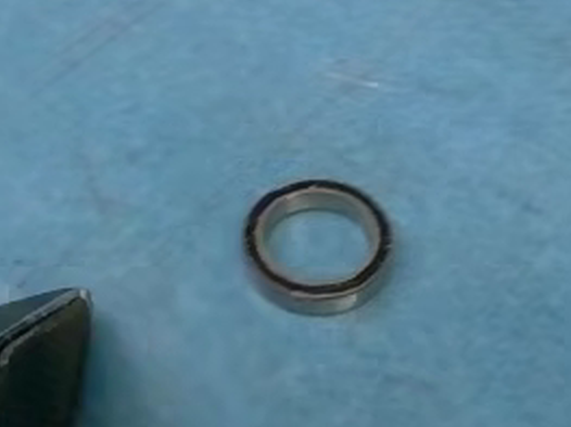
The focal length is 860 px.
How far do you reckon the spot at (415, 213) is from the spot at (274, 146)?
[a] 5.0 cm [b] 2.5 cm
b
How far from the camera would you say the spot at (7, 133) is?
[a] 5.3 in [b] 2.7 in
a
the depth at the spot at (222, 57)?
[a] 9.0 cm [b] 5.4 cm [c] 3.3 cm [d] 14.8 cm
d
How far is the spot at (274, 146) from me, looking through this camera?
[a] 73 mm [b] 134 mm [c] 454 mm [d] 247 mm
b
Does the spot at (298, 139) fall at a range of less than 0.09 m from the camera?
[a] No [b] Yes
a
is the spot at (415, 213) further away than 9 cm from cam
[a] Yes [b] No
a
